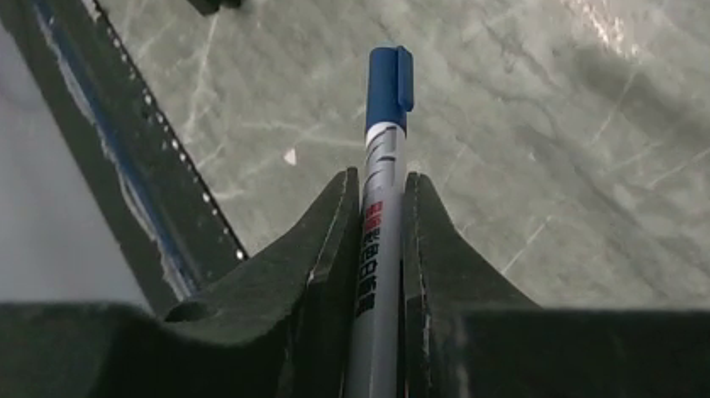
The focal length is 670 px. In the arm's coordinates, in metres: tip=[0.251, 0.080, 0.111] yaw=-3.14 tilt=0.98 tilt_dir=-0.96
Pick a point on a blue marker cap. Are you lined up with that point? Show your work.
Blue marker cap: pixel (390, 102)
Going straight down, the gripper lands at: (382, 192)
Offset right in the image ≈ -0.020 m
Offset up in the image ≈ 0.017 m
Image right, in the arm's axes = (cos(yaw), sin(yaw)) = (cos(-3.14), sin(-3.14)) = (-1.000, -0.002)
Image up, in the arm's axes = (-sin(yaw), cos(yaw)) = (0.002, -1.000)
Move = offset right × image right + offset up × image up = -0.020 × (-1.000, -0.002) + 0.017 × (0.002, -1.000) = (0.020, -0.017) m
Goal = tip + move = (0.251, 0.080) + (0.020, -0.017) = (0.271, 0.063) m
Distance to move = √(0.020² + (-0.017)²) = 0.026 m
Lined up (within 0.02 m)? 0.026 ≥ 0.02, so no
